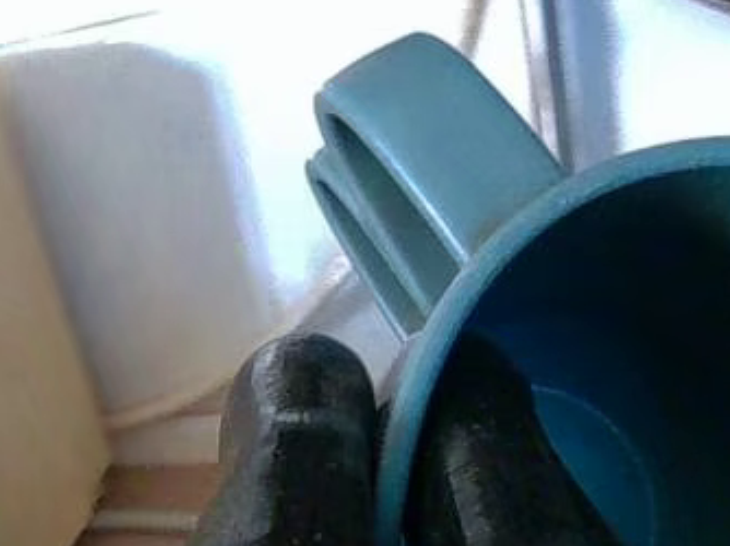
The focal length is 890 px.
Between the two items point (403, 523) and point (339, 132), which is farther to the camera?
point (339, 132)

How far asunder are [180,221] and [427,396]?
1.440 ft

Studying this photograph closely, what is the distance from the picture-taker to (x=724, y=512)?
4.62 inches

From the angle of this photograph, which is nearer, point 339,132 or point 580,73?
point 339,132

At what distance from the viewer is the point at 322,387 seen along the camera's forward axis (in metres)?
0.071

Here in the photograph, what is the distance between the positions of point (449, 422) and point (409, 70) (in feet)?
0.133

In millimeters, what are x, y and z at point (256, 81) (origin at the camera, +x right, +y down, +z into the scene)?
(-57, -100, 461)

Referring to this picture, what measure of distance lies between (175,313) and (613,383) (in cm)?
41.3

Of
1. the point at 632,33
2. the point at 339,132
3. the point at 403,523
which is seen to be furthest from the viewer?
the point at 632,33

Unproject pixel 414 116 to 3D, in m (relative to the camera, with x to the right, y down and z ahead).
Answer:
(0.005, -0.016, 0.090)

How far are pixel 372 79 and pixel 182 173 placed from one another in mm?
405

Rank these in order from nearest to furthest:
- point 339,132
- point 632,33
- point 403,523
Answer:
point 403,523 → point 339,132 → point 632,33

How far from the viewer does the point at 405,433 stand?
6.7 cm

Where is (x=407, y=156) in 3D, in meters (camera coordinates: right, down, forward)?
(0.004, -0.012, 0.089)

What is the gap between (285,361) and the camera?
0.075 m

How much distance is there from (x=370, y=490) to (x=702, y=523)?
7.3 cm

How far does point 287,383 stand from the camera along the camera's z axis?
0.072m

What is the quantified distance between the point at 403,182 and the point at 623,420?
59mm

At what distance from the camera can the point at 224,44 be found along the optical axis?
45.8 cm

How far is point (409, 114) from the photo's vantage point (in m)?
0.090

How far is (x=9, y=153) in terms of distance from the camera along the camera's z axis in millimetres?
432

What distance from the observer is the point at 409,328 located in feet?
0.333
